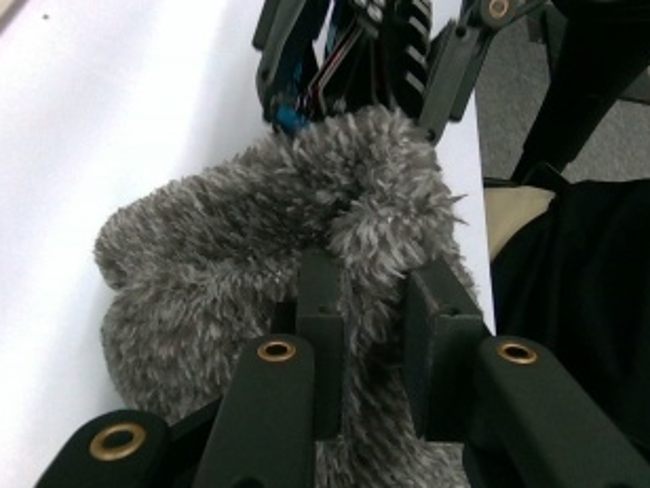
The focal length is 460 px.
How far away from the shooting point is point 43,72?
26.1cm

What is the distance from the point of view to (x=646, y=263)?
29.3cm

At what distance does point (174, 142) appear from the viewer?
9.95 inches

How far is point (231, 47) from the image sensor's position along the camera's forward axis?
0.933 feet

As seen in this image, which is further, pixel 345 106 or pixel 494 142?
pixel 494 142

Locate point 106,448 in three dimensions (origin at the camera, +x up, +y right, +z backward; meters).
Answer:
(-0.025, -0.027, -0.055)

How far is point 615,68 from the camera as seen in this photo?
388 millimetres

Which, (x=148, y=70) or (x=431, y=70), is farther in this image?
(x=148, y=70)

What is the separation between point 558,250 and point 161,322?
0.300 m

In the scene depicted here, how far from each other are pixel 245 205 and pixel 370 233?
1.68 inches

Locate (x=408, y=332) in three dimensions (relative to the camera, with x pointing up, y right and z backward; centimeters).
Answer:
(-1.8, 1.6, -9.1)

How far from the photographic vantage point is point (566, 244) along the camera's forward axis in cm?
33.9

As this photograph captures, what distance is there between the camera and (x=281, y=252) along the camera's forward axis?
0.122 metres

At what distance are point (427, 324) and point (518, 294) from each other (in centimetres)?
28.4

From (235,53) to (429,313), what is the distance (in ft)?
0.827

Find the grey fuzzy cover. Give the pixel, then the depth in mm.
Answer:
(228, 269), 130 mm

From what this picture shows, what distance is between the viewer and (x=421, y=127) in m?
0.110

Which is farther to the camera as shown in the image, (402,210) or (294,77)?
(294,77)
